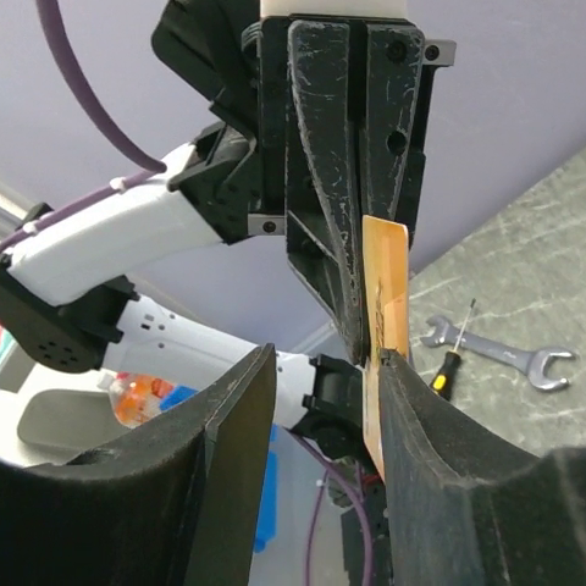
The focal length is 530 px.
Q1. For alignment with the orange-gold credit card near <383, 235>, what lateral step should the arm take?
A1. Right: 1.7 cm

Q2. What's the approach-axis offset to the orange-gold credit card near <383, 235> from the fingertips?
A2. 3.6 cm

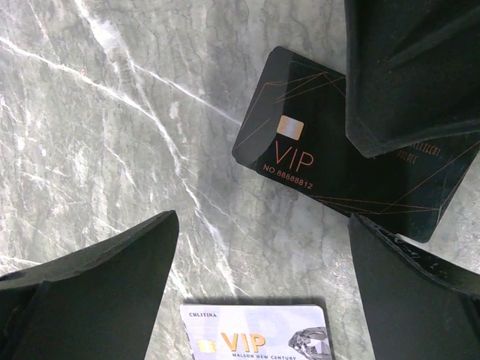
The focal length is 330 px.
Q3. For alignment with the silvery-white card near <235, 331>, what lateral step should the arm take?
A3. Left: 1.6 cm

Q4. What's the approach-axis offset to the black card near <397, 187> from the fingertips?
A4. 0.8 cm

